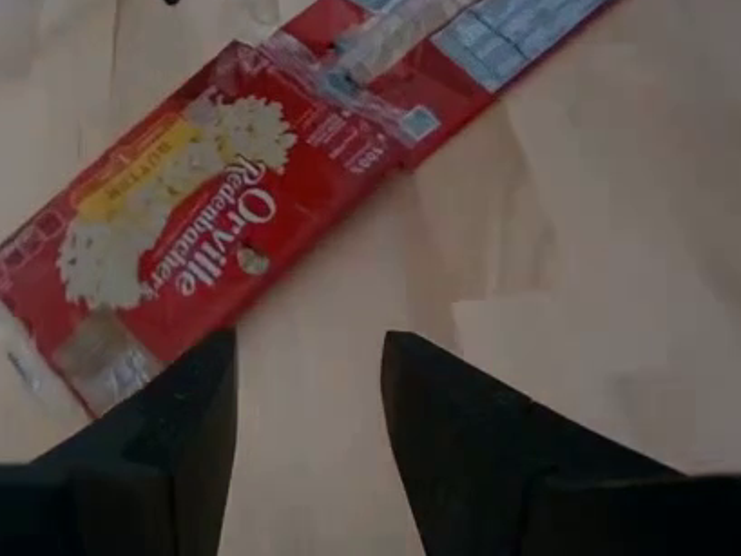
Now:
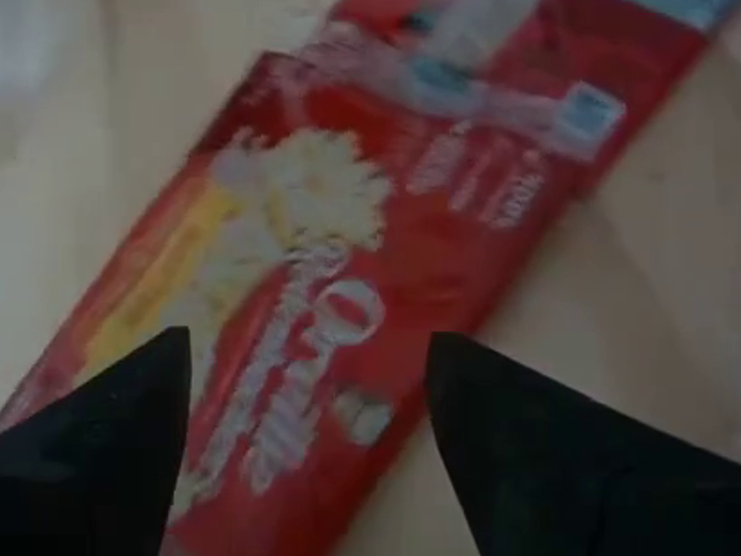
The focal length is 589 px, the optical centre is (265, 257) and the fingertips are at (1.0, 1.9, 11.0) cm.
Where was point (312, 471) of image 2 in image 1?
[220, 286]
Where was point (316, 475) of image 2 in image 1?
[222, 288]
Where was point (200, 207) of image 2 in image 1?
[172, 132]
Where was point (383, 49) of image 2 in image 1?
[310, 58]
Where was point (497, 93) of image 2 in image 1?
[372, 99]
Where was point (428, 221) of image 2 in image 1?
[315, 162]
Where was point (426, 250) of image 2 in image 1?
[311, 177]
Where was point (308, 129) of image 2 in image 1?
[254, 96]
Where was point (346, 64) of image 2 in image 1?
[286, 61]
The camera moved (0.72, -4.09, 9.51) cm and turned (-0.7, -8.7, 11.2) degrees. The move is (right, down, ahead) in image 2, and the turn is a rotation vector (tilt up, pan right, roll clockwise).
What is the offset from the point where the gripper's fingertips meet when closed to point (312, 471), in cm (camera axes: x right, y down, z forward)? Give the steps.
Match in image 1: (220, 286)
Lens distortion: small
Corrected for the turn = (220, 286) rotated by (0.7, 8.7, -11.2) degrees = (315, 278)
Shift in y = 278 − 471 = -193 px
Pixels from centre = 278 − 257 = 21 px
Depth = (focal length × move down − pixels from centre × move ahead) ÷ shift = (589 × (-4.09) − 21 × 9.51) ÷ (-193) = (-2409.01 − 199.71) ÷ (-193) = -2608.72 ÷ (-193) = 13.5 cm
Right of the camera = (x − centre x) × depth ÷ focal length = (312 − 265) × 13.5 ÷ 589 = 1.1 cm
Down from the camera = (y − centre y) × depth ÷ focal length = (471 − 257) × 13.5 ÷ 589 = 4.9 cm
From the fingertips = (right, down, depth) − fingertips = (1.1, 4.9, 13.5) − (1.0, 1.9, 11.0) = (0.1, 3.0, 2.5) cm
If I closed now, would that point be between the fingertips? no
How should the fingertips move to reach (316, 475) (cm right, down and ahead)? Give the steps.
Match in image 1: (222, 288)
Lens distortion: small
Corrected for the turn = (222, 288) rotated by (0.7, 8.7, -11.2) degrees = (317, 280)
Shift in y = 280 − 475 = -195 px
Pixels from centre = 280 − 257 = 23 px
Depth = (focal length × move down − pixels from centre × move ahead) ÷ shift = (589 × (-4.09) − 23 × 9.51) ÷ (-195) = (-2409.01 − 218.73) ÷ (-195) = -2627.74 ÷ (-195) = 13.5 cm
Right of the camera = (x − centre x) × depth ÷ focal length = (316 − 265) × 13.5 ÷ 589 = 1.2 cm
Down from the camera = (y − centre y) × depth ÷ focal length = (475 − 257) × 13.5 ÷ 589 = 5.0 cm
From the fingertips = (right, down, depth) − fingertips = (1.2, 5.0, 13.5) − (1.0, 1.9, 11.0) = (0.2, 3.1, 2.5) cm
If I closed now, would that point be between the fingertips? no
